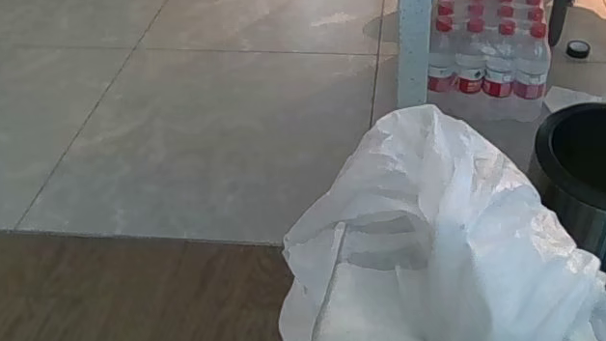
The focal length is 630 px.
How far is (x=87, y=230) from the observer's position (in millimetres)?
1161

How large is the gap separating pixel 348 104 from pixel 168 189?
0.437 metres

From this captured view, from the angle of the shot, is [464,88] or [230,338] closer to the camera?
[230,338]

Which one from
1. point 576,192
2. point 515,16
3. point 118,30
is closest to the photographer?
point 576,192

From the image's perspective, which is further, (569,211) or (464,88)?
(464,88)

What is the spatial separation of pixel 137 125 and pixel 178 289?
1.570ft

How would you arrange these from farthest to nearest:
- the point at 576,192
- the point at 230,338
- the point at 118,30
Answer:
the point at 118,30
the point at 230,338
the point at 576,192

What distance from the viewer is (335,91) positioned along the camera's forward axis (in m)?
1.438

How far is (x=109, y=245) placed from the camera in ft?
3.698

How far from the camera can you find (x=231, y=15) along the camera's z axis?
68.61 inches

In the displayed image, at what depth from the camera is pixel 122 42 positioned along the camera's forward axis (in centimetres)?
166.4

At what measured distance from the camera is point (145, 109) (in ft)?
4.696

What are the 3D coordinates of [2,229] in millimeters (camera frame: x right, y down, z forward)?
(-536, 105, 1178)

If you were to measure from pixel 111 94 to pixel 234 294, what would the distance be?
680mm

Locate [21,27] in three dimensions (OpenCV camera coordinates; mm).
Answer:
(-755, -387, 1759)

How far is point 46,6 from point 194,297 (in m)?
1.200

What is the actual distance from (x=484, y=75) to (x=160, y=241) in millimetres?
701

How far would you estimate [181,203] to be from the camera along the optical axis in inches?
47.04

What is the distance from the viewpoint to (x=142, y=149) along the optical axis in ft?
4.341

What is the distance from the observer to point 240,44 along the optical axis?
5.321ft

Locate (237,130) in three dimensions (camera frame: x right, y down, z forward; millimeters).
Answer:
(-135, -85, 1348)

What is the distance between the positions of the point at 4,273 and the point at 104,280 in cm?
17.5

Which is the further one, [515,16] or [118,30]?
[118,30]
